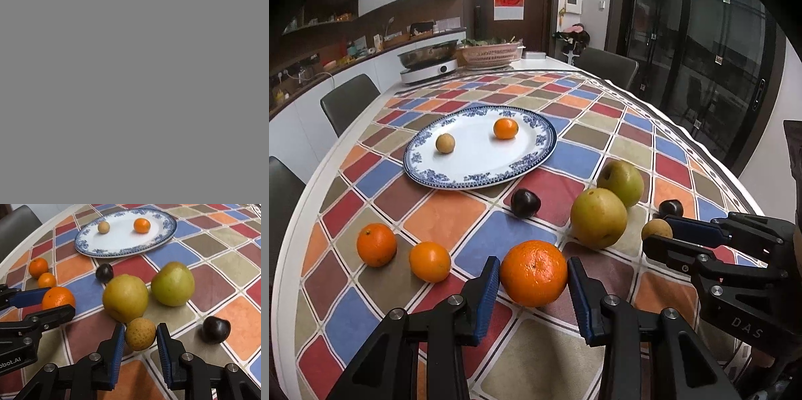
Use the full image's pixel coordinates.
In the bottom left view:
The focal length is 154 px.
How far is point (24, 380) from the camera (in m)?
0.120
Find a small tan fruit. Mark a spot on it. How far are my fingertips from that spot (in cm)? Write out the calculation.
Where the fingertips would meet: pixel (141, 329), depth ≈ 12.9 cm
Small tan fruit: pixel (140, 334), depth ≈ 11.0 cm
Ahead = object depth − fingertip depth = 11.0 − 12.9 = -1.9 cm
Right of the fingertips ≈ -0.1 cm
Down from the fingertips ≈ -0.2 cm
Distance = √(ahead² + right² + down²) = √((-1.9)² + (-0.1)² + (-0.2)²) = 1.9 cm
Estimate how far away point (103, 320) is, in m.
0.174
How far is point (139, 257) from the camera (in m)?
0.246
